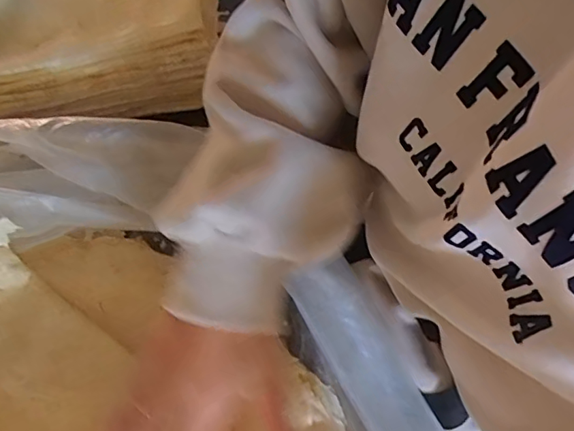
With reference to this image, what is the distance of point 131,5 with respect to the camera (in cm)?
47.4

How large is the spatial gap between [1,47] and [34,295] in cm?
27.1

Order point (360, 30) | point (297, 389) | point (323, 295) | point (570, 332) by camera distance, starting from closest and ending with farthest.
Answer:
point (570, 332), point (360, 30), point (297, 389), point (323, 295)

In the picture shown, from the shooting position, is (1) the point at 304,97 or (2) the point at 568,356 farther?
(1) the point at 304,97

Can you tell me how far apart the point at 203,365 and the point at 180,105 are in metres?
0.30

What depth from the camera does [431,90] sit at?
0.24 metres

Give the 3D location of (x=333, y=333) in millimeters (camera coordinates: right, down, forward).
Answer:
(38, 95, 415)

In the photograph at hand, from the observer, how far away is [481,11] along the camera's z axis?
0.676 feet

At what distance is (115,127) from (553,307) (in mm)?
353

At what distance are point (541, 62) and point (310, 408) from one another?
0.895ft

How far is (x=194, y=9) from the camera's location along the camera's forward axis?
458mm

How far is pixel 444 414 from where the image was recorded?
398 millimetres

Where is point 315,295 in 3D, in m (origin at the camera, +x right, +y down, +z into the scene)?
(0.023, 0.064, 0.412)

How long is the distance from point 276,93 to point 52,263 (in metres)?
0.25

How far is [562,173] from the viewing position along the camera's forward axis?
0.589ft

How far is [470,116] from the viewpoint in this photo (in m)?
0.23

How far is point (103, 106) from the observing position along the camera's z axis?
512 millimetres

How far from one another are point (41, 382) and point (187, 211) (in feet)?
0.59

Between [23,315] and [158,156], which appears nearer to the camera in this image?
[23,315]

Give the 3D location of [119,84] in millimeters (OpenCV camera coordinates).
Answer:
(-168, -132, 496)

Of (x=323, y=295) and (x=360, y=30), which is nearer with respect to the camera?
(x=360, y=30)

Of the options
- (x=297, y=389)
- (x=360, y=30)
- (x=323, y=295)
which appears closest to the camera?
(x=360, y=30)

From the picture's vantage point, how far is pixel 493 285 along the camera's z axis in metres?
0.25
